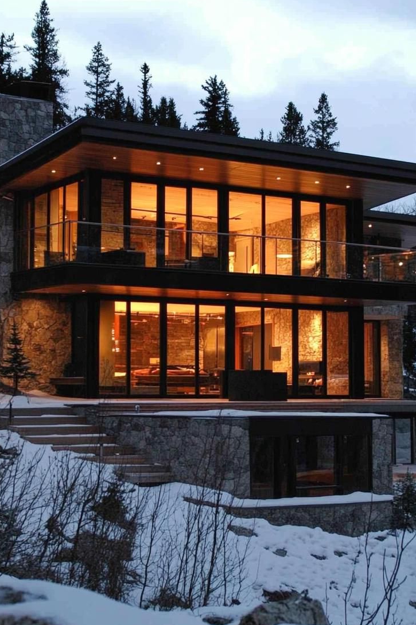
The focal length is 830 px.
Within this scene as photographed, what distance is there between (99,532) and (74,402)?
36.1 feet

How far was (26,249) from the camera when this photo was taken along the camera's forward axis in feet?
72.7

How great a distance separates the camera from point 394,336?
26409 mm

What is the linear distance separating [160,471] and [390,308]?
12.5 meters

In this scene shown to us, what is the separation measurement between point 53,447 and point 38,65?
38.1m

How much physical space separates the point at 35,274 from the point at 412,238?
47.4ft

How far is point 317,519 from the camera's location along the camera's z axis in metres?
15.0

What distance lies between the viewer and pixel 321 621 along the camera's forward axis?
12.3ft

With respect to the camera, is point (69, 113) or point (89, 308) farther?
point (69, 113)

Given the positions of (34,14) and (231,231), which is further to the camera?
(34,14)

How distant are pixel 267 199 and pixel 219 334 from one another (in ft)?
13.4

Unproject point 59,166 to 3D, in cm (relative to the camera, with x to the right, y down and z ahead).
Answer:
(-374, -369, 2122)

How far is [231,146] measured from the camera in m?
20.6

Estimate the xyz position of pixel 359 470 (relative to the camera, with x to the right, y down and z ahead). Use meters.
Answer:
(2.98, 3.11, 16.29)

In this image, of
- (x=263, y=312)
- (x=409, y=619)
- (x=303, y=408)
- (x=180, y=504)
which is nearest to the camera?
(x=409, y=619)

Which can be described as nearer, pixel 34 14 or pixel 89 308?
pixel 89 308

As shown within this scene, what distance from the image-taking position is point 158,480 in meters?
15.4

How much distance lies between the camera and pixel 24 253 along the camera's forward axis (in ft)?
72.9

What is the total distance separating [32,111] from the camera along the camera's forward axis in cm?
2505

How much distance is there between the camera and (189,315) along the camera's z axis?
22.0m

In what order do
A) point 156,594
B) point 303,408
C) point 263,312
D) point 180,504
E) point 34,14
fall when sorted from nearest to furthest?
point 156,594
point 180,504
point 303,408
point 263,312
point 34,14

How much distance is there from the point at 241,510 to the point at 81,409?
5.22 metres

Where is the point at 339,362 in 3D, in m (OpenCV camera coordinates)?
(3.73, 1.40, 23.45)
